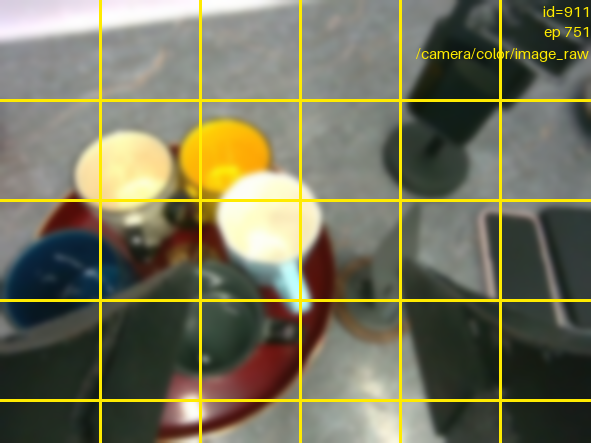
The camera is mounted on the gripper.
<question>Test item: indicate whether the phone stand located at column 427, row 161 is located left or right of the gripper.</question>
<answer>Right</answer>
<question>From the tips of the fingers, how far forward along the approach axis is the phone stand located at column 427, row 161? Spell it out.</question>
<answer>Twenty-six centimetres</answer>
